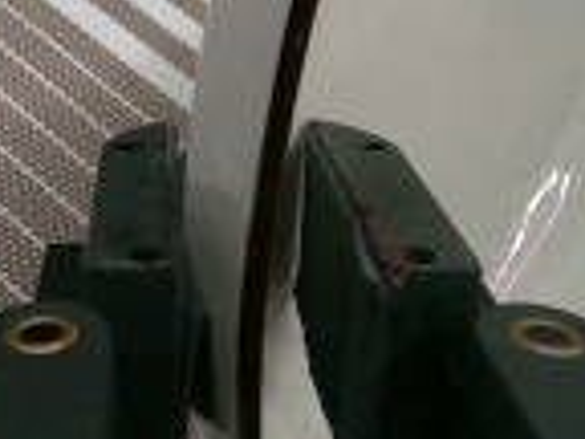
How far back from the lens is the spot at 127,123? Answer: Approx. 22.3 cm.
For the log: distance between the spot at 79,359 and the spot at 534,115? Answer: Approx. 13.9 cm.
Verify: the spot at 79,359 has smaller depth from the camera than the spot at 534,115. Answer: Yes.
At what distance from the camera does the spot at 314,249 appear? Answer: Approx. 9.0 cm.
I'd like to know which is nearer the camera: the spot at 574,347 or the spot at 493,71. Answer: The spot at 574,347.
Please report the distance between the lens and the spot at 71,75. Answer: Approx. 22.7 cm.
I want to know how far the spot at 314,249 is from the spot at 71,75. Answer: Approx. 15.6 cm.
